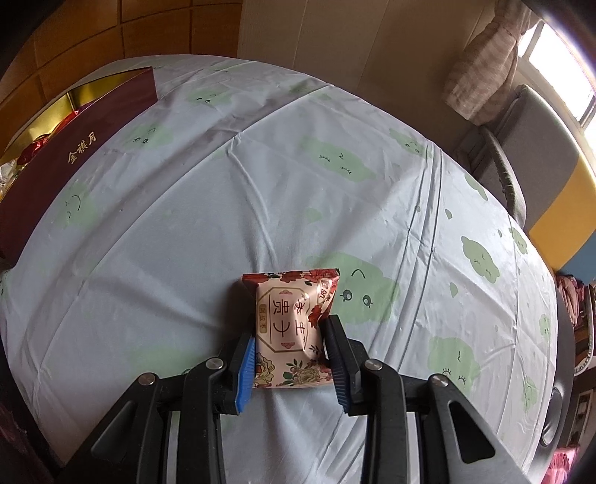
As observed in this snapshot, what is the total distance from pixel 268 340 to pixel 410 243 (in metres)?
0.135

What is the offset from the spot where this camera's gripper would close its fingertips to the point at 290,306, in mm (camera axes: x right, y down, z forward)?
(-2, -15, -26)

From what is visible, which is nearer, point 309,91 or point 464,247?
point 464,247

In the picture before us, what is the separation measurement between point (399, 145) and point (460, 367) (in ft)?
0.807

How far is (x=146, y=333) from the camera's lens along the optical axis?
102 millimetres

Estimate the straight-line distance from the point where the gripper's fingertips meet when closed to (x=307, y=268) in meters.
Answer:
0.034

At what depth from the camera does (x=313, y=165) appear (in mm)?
180

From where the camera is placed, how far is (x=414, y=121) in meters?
0.885

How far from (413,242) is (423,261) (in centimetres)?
1.8

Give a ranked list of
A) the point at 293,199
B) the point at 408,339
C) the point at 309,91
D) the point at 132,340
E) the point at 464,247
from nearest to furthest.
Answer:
1. the point at 132,340
2. the point at 408,339
3. the point at 293,199
4. the point at 464,247
5. the point at 309,91

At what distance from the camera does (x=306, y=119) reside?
0.702 feet

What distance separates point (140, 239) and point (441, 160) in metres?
0.346

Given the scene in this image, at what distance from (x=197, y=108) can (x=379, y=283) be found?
25.2cm

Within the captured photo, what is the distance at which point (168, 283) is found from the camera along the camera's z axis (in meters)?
0.117

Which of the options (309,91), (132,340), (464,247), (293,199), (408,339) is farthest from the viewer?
(309,91)

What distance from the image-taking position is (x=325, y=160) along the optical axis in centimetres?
18.7

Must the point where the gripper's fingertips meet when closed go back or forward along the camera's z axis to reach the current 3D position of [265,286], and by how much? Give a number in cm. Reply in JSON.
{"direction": "back", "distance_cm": 2.2}

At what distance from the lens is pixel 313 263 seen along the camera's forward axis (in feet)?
0.465

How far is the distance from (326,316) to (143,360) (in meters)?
0.102

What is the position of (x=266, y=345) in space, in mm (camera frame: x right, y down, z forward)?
(-12, 38, 97)

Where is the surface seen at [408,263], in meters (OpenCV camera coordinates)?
(0.087, 0.003, 0.158)

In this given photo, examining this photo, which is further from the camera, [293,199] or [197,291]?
[293,199]

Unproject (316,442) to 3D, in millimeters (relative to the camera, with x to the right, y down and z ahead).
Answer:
(13, 99, 94)

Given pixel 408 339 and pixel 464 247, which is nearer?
pixel 408 339

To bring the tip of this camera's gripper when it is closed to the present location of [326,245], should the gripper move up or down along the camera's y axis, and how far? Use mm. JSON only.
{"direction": "up", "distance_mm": 46}

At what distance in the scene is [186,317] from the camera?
11.2 centimetres

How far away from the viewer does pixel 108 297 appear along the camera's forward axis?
104mm
